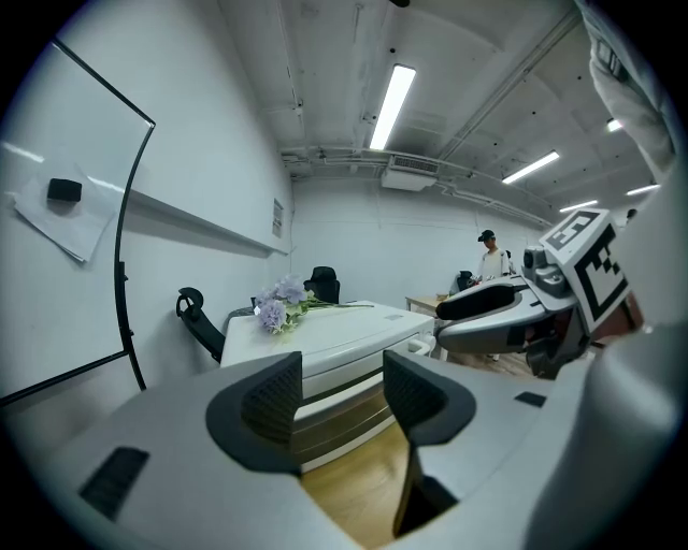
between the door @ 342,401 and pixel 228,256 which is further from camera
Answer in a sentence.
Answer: I think pixel 228,256.
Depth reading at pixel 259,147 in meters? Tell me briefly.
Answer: About 1.52 m from the camera.
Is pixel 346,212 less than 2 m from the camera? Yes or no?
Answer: No.
